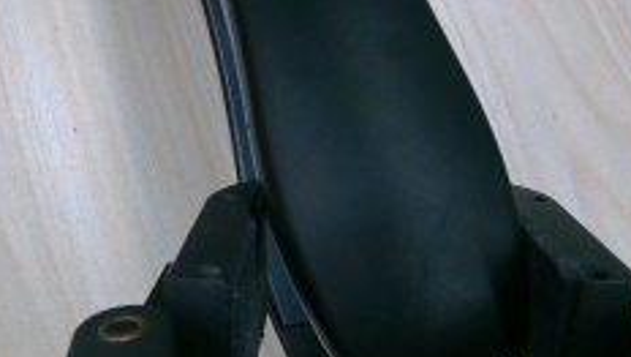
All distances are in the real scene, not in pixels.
**Report the point-to-point distance between pixel (1, 355) and pixel (409, 186). Use a full sentence.**
The estimated distance from pixel (409, 186) to pixel (1, 355) is 14.1 cm.

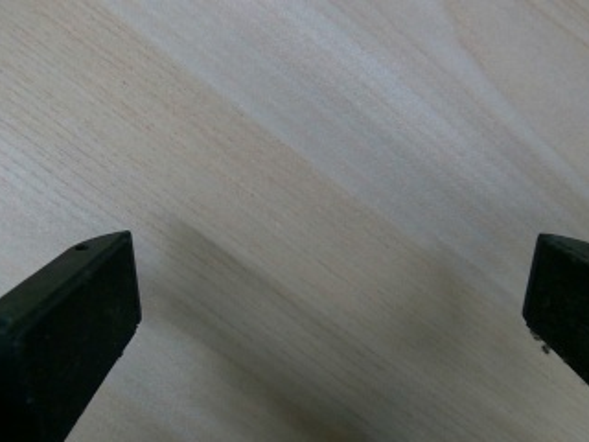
**Report the point-to-point distance between pixel (356, 358) and pixel (567, 315). Use a full sentence.**
The estimated distance from pixel (567, 315) to pixel (356, 358) is 5.2 cm.

